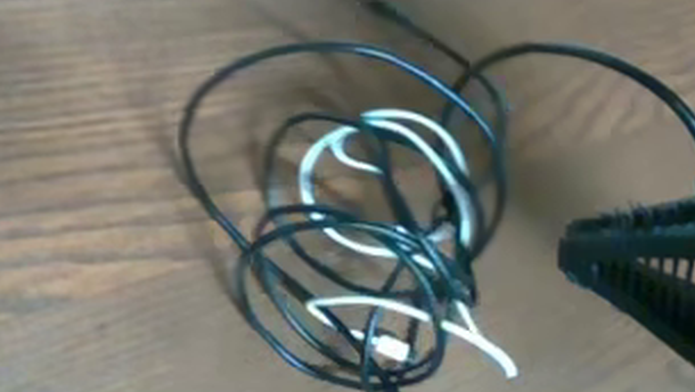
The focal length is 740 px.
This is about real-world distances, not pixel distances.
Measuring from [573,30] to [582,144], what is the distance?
0.11 metres

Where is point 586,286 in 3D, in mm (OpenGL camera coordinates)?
(93, -35, -291)

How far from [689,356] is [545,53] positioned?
378mm

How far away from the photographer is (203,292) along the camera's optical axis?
388 millimetres

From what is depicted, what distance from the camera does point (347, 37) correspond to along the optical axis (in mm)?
495

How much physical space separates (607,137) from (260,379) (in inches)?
14.71

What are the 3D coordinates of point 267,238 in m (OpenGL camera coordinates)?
(-0.045, -0.023, -0.414)

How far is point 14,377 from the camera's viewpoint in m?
0.33

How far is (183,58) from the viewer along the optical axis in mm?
423

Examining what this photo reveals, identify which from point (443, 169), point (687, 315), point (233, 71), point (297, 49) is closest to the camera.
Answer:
point (687, 315)

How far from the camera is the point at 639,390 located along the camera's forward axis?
0.55m

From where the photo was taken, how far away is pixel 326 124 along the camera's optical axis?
18.31 inches

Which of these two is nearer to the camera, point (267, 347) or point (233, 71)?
point (267, 347)

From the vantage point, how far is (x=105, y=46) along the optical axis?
399mm

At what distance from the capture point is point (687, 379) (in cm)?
58.0

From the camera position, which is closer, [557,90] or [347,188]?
[347,188]

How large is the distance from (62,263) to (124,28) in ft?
0.45

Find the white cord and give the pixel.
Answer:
(486, 347)
